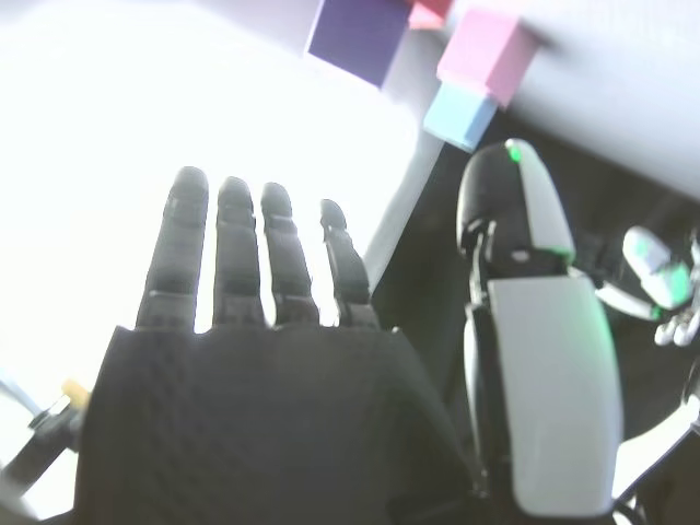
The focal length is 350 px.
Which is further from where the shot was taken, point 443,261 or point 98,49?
point 443,261

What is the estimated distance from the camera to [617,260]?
1.616 feet

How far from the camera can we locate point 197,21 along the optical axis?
327 mm

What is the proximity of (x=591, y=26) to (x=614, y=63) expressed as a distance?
0.208ft

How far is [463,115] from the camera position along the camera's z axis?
0.354 m

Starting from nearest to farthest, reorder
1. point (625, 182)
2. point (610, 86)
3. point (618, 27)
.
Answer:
point (618, 27)
point (610, 86)
point (625, 182)

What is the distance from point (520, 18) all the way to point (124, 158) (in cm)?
40.5

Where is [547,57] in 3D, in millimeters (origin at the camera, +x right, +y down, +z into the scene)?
(195, -224, 333)

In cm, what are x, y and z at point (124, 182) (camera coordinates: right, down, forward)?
(-25.6, -11.2, 38.2)

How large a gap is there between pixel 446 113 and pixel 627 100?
0.615ft

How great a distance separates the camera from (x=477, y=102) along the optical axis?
0.341m

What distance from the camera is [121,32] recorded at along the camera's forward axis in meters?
0.297

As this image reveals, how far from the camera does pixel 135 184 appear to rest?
39.0cm

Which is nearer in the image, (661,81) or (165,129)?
(661,81)

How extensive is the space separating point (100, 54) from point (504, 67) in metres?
0.369

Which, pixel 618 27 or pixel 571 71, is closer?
pixel 618 27

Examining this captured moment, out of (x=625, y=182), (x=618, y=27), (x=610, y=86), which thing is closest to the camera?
(x=618, y=27)

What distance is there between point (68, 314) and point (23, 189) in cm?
17.6

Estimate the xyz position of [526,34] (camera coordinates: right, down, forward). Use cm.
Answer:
(15.8, -22.4, 30.2)

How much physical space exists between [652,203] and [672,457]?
475 mm

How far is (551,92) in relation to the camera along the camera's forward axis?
441 mm

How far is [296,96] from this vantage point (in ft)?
1.460

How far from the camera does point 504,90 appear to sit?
329 mm
